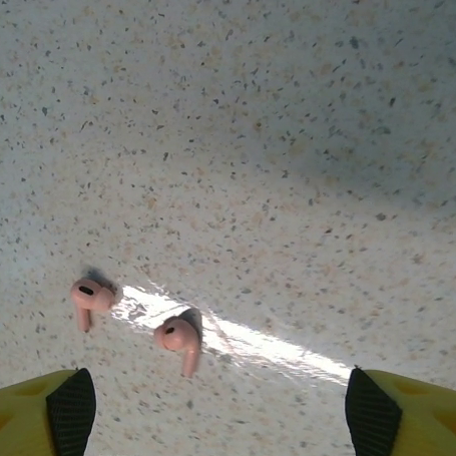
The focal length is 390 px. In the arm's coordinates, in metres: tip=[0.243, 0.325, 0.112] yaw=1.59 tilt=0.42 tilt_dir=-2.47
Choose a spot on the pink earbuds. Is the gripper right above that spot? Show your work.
Pink earbuds: at (179, 343)
Going straight down, the gripper lands at: (272, 290)
Gap right in the picture ≈ -0.044 m
Gap up in the picture ≈ -0.026 m
Picture right, in the arm's axes = (cos(yaw), sin(yaw)) = (cos(1.59), sin(1.59)) = (-0.019, 1.000)
Picture up, in the arm's axes = (-sin(yaw), cos(yaw)) = (-1.000, -0.019)
Move = gap right × picture right + gap up × picture up = -0.044 × (-0.019, 1.000) + (-0.026) × (-1.000, -0.019) = (0.027, -0.044) m
New position = tip + move = (0.243, 0.325) + (0.027, -0.044) = (0.270, 0.281) m
Distance to move = √(0.027² + (-0.044)²) = 0.052 m
Lined up (within 0.02 m)? 0.052 ≥ 0.02, so no
